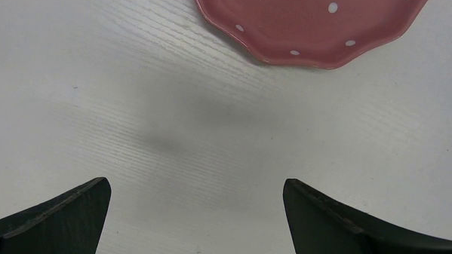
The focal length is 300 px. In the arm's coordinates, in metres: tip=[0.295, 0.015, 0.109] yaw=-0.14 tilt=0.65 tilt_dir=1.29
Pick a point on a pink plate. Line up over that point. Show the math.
Pink plate: at (309, 15)
Spot straight below the gripper: (188, 143)
Offset right in the image ≈ 0.087 m
Offset up in the image ≈ 0.096 m
Image right, in the arm's axes = (cos(yaw), sin(yaw)) = (cos(-0.14), sin(-0.14)) = (0.990, -0.140)
Image up, in the arm's axes = (-sin(yaw), cos(yaw)) = (0.140, 0.990)
Move = offset right × image right + offset up × image up = 0.087 × (0.990, -0.140) + 0.096 × (0.140, 0.990) = (0.100, 0.083) m
New position = tip + move = (0.295, 0.015) + (0.100, 0.083) = (0.395, 0.098) m
Length of the move = √(0.100² + 0.083²) = 0.130 m
Already lined up (within 0.02 m)? 0.130 ≥ 0.02, so no
